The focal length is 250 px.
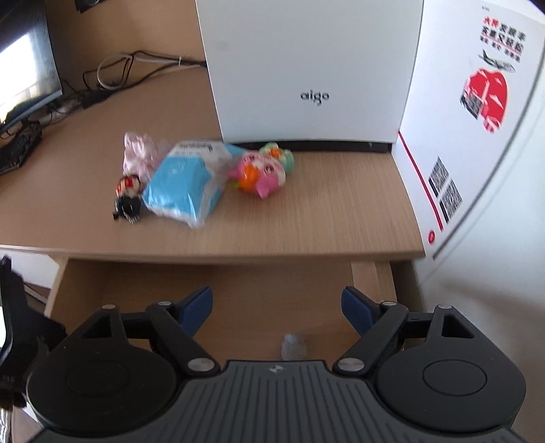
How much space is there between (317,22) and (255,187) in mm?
168

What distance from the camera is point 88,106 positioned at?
0.509 m

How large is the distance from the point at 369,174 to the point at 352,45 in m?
0.143

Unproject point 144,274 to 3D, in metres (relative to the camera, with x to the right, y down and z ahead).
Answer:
(-0.202, 0.066, 0.344)

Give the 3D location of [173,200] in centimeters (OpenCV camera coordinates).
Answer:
(-9.4, -2.7, 21.6)

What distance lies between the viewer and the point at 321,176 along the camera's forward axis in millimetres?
270

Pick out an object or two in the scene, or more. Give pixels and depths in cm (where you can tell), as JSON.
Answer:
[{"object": "drawer", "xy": [238, 283], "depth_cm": 33.2}, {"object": "pink toy", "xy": [260, 172], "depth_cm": 23.2}, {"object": "monitor", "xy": [24, 64]}, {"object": "desk", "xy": [324, 211], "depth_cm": 24.2}, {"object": "pink bag", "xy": [139, 153], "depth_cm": 25.6}, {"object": "blue packet", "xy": [184, 184], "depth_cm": 21.7}]

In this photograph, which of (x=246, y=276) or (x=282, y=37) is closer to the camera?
(x=282, y=37)

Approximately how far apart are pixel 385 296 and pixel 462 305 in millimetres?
77

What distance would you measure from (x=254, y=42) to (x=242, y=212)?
6.52 inches

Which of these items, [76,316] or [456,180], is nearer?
[456,180]

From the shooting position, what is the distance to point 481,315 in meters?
0.129

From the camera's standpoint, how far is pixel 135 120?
1.294 feet

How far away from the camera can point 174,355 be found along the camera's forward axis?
5.8 cm

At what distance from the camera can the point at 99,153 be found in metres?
0.341

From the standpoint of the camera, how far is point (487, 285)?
0.416 ft

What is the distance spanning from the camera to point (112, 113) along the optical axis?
0.439 meters

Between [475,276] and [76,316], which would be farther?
[76,316]
